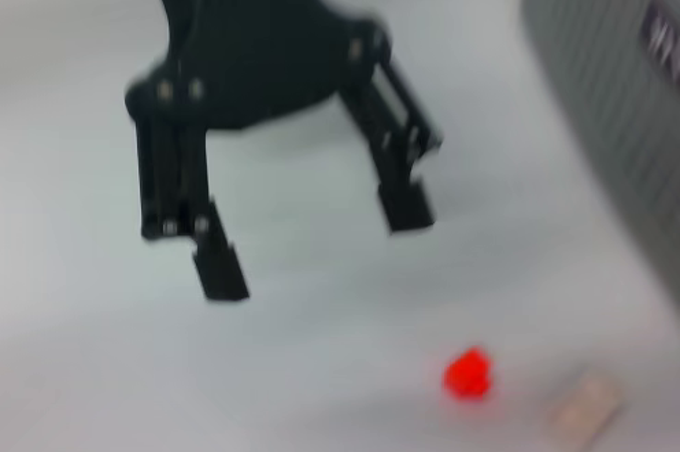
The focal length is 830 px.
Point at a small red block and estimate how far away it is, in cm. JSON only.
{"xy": [468, 375], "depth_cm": 33.7}
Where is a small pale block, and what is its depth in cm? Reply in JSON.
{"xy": [584, 414], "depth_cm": 33.3}
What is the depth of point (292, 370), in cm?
36.0
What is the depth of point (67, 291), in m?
0.394
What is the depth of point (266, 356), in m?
0.364
